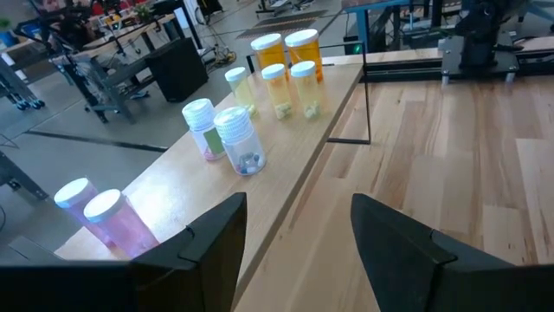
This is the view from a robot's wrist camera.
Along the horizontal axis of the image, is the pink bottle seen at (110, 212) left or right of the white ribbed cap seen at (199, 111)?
left
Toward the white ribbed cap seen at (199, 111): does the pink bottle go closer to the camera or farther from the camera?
farther
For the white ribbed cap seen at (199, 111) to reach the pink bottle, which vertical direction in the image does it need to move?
down
